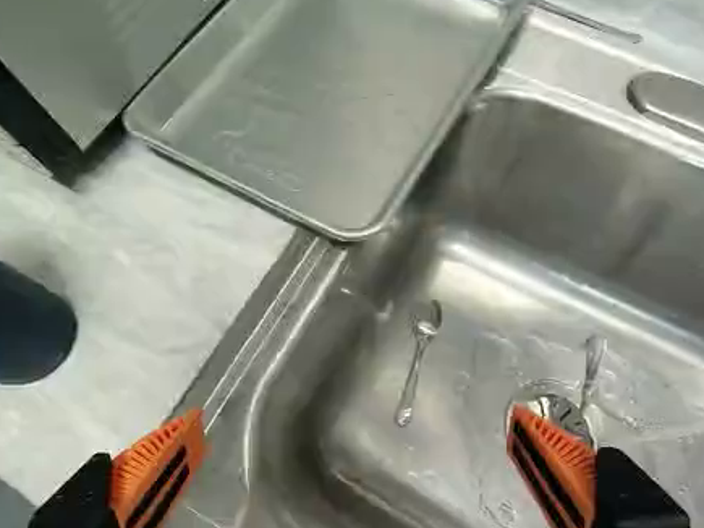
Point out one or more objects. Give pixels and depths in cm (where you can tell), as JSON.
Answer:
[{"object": "metal tray", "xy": [330, 78], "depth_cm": 36.7}, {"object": "small spoon", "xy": [418, 365], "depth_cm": 45.8}, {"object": "drain", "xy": [557, 412]}]

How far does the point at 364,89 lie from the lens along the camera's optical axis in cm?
36.0

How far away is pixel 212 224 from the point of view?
12.20 inches

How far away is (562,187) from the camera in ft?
1.322

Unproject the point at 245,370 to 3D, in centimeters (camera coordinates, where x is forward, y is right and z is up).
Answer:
(26.1, -7.5, -7.4)

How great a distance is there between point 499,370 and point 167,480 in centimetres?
40.9

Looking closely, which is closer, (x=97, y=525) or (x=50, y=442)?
(x=97, y=525)

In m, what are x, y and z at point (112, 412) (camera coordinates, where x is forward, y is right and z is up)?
(0.251, -0.165, -0.102)

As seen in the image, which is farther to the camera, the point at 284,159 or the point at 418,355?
the point at 418,355

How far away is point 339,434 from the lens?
40.8 centimetres

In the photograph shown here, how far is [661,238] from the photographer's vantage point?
386mm

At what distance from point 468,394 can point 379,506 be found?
16.6 cm

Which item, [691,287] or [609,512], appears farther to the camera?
[691,287]

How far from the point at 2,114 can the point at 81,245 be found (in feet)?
0.315

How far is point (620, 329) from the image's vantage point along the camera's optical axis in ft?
1.492

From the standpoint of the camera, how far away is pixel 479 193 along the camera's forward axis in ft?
1.483

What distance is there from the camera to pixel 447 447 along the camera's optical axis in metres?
0.418

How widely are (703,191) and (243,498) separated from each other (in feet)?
1.450
